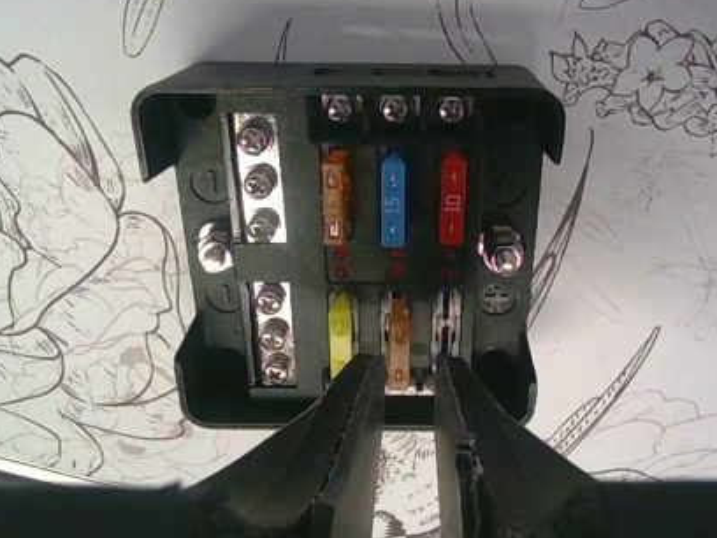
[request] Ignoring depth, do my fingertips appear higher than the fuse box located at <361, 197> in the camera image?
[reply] No.
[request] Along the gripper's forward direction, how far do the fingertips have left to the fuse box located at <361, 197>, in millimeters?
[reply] Around 33 millimeters.
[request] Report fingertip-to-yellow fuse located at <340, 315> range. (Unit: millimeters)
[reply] Around 23 millimeters.
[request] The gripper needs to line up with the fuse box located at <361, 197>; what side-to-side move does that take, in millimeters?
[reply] Left by 7 millimeters.
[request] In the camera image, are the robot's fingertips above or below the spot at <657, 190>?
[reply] Below.
